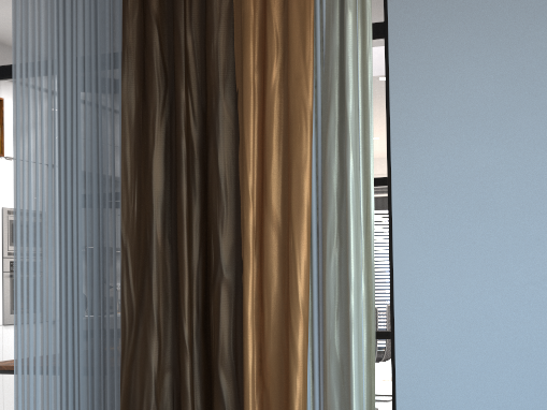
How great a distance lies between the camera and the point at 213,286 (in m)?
3.02

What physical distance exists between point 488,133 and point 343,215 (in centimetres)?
50

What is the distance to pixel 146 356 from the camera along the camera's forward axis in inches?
119

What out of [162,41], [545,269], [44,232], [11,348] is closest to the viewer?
[545,269]

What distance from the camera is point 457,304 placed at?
284 centimetres

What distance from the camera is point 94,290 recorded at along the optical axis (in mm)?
3272

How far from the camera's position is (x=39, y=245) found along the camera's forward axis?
338cm

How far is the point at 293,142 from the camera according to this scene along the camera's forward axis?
2956mm

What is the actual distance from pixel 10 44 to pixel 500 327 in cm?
222

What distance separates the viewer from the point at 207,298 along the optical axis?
3.04 metres

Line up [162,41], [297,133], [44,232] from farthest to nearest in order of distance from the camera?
[44,232]
[162,41]
[297,133]

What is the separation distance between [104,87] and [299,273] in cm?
100

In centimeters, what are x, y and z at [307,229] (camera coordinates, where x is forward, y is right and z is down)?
(292, 11, 7)

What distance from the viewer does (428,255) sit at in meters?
2.89

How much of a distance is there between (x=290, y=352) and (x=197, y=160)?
0.71 meters

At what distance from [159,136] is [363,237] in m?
0.75

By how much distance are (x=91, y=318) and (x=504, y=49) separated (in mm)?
1630

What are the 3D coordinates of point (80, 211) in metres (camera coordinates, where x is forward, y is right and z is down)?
(3.31, -0.66, 0.03)

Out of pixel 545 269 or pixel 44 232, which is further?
pixel 44 232

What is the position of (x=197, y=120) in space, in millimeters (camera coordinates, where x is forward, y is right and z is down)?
(3134, -248, -274)

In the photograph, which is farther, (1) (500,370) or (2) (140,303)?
(2) (140,303)

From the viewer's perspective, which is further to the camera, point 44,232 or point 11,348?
point 11,348

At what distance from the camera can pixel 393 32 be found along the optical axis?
2.98 meters
